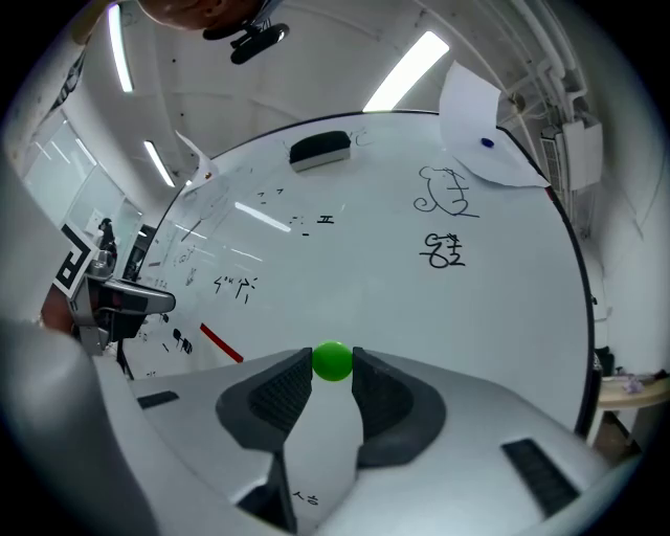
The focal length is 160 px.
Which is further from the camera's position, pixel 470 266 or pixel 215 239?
pixel 215 239

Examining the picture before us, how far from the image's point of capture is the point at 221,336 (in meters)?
0.178

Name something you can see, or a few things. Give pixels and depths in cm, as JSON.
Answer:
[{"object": "black eraser", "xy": [320, 149], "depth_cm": 22.9}, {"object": "small green ball magnet", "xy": [333, 360], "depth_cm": 10.4}, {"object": "whiteboard", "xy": [420, 314], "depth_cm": 13.5}]

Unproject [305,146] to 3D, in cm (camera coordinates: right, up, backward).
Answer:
(-5.3, 21.9, -23.5)

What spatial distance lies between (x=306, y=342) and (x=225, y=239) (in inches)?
9.08

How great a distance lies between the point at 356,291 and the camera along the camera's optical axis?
0.159 metres

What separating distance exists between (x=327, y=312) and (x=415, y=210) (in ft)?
0.523

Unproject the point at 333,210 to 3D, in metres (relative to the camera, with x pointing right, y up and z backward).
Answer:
(-0.002, 0.079, -0.206)

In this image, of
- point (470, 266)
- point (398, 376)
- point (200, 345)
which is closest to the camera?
point (398, 376)

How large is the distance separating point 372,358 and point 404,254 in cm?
11.3

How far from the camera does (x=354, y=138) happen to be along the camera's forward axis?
0.886 ft

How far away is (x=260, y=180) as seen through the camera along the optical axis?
0.290 metres

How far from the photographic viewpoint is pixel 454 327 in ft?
0.400

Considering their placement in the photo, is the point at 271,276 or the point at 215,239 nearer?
the point at 271,276

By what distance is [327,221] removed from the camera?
0.202 meters

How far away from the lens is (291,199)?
23.7 cm

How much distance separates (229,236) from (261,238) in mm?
80

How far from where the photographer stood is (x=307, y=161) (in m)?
0.244
